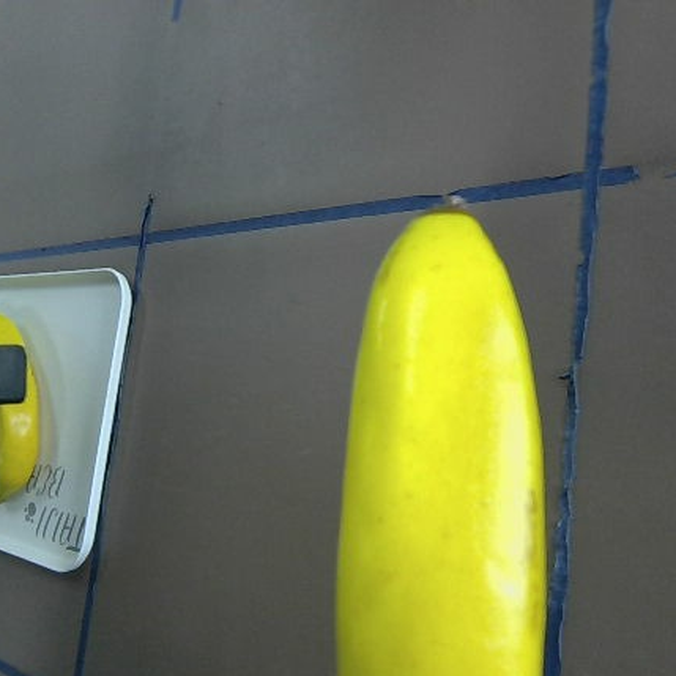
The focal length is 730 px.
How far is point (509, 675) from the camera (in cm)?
12.2
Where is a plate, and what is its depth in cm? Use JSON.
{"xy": [70, 314], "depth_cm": 69.3}
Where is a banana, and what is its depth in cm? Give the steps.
Position in the image: (442, 542)
Edge pixels: (344, 482), (542, 482)
Apparent size = 542 - 344 = 198 px
Actual size ≈ 3.7 cm
Depth = focal length · actual size / apparent size = 730 · 3.7 / 198 = 13.6 cm
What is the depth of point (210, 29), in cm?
63.5
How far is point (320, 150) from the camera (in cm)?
53.5
